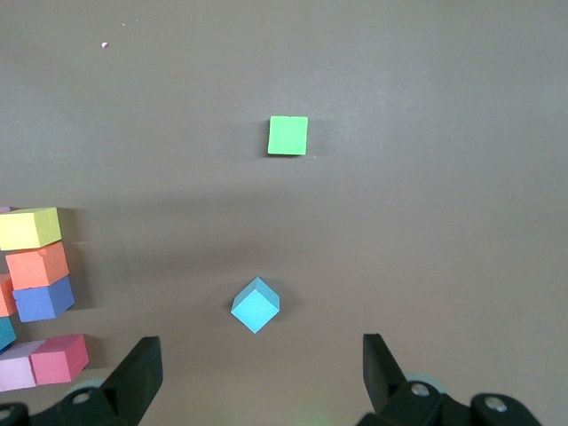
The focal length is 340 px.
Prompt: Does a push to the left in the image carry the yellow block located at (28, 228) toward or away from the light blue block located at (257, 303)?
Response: Away from

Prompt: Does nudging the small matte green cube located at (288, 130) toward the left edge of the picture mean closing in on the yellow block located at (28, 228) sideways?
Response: Yes

